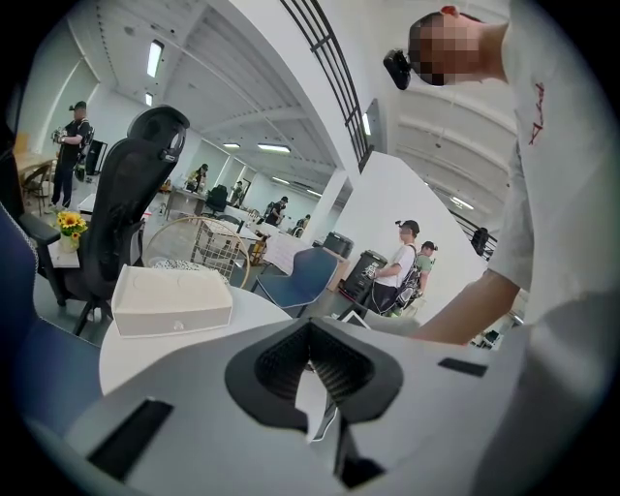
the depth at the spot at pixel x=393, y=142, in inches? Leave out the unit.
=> 183.5
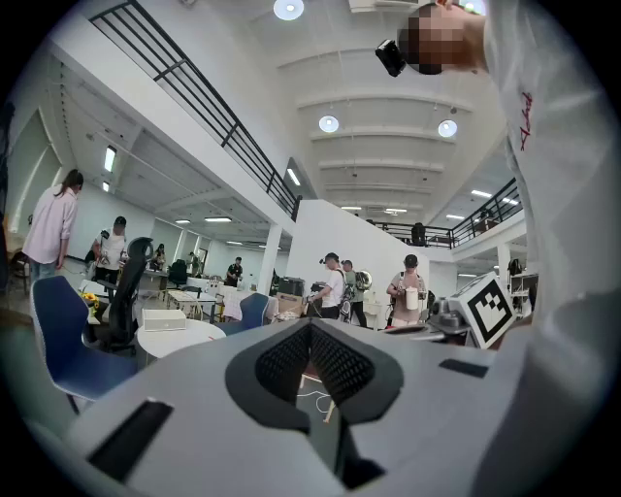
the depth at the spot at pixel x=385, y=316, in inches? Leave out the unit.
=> 123.5
